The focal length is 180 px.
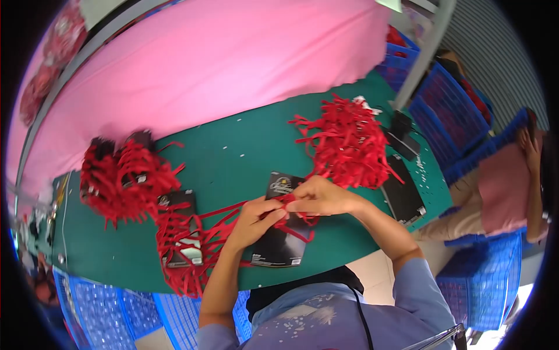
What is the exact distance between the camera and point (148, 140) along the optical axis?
0.47 m

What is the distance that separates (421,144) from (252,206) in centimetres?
60.4

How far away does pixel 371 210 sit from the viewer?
0.29 m

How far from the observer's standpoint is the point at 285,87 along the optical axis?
0.51m

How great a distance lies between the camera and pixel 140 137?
0.44 m

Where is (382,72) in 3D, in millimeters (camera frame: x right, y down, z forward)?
(533, -529, 703)

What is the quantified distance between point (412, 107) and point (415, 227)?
1310 mm

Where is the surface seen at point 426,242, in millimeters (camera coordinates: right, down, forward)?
(1087, 501, 920)

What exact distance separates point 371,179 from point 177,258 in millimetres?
534

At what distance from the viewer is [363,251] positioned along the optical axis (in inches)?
15.40

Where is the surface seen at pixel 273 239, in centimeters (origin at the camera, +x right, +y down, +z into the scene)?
(-1.4, 14.2, 37.9)

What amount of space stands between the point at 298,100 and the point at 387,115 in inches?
12.57

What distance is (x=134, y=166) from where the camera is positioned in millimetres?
391

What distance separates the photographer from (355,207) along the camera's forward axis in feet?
0.95

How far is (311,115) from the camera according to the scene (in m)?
0.55

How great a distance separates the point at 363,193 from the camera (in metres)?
0.44

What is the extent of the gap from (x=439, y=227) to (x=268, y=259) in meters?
1.14
